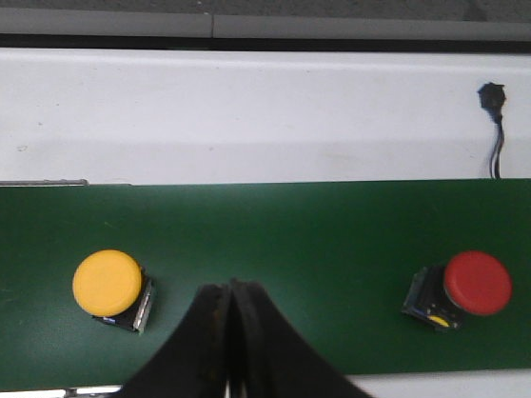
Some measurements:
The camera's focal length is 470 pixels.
1. Quick check: width of the yellow button at (107, 281)? In m, please. Format: JSON
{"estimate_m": 0.042}
2. In this picture, how far from the camera is the red button at (477, 280)? In m, please. Format: JSON
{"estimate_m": 0.285}
